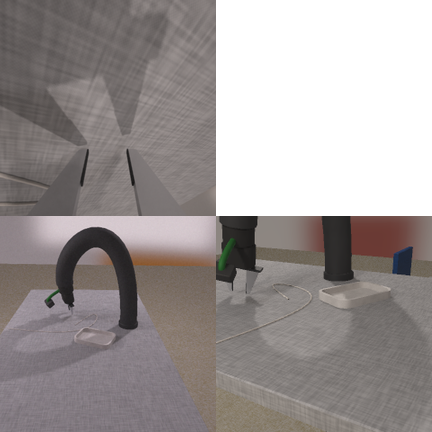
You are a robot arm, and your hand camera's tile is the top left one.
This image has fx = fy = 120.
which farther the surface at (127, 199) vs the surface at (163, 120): the surface at (127, 199)
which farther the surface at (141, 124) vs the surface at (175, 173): the surface at (175, 173)
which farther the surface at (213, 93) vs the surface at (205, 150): the surface at (205, 150)
